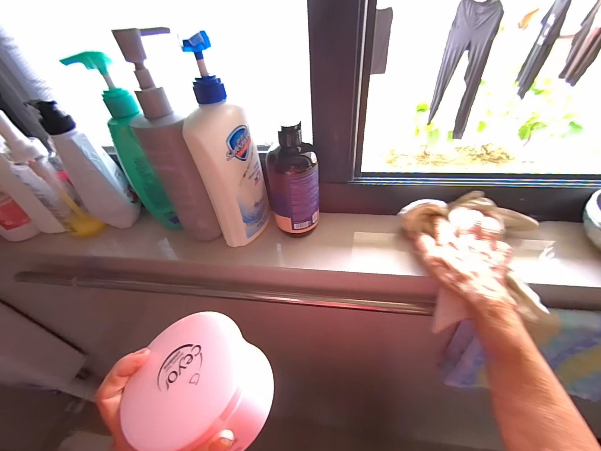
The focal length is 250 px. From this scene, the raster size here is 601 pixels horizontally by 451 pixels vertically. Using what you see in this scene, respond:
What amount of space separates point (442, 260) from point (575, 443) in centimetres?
17.5

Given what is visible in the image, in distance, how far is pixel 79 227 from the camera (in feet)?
1.442

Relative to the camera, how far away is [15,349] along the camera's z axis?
2.159 ft

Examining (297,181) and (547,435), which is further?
(297,181)

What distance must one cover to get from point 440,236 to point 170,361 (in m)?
0.339

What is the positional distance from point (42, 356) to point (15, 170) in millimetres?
638

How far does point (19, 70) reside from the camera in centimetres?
40.5

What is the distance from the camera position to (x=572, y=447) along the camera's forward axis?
0.653 ft

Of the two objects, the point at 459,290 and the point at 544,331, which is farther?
the point at 544,331

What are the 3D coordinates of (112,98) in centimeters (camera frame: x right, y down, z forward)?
(-23.4, -15.9, 31.7)

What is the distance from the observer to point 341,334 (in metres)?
1.299

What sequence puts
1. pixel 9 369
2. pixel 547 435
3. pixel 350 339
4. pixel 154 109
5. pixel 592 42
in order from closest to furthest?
pixel 547 435 → pixel 154 109 → pixel 9 369 → pixel 350 339 → pixel 592 42

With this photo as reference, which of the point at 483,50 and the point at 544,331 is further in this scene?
the point at 483,50

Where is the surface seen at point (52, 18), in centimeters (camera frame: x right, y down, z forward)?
(-43.1, -35.9, 44.2)

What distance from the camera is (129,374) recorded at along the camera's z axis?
0.706 feet

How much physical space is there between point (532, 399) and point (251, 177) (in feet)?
1.222

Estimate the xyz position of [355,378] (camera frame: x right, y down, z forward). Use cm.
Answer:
(25.2, 70.1, 117.3)

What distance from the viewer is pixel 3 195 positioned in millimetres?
417

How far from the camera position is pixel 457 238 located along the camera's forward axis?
33.7 cm

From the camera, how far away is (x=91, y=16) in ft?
1.662

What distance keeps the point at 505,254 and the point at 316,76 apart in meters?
0.333

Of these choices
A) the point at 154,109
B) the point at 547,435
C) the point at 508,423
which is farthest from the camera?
the point at 154,109

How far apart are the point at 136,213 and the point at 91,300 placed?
0.475 m
